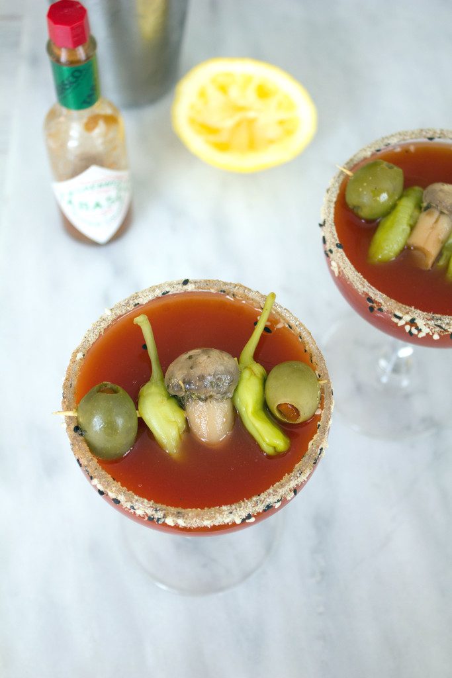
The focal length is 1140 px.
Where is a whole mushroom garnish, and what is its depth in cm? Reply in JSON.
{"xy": [205, 390], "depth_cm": 40.7}
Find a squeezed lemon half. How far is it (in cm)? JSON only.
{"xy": [242, 114], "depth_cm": 60.2}
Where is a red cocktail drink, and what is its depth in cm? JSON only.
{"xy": [197, 466], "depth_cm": 41.9}
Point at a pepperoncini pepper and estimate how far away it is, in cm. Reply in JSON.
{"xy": [255, 394], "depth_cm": 41.9}
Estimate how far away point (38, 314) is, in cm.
56.5
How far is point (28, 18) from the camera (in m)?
0.666
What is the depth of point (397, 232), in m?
0.471
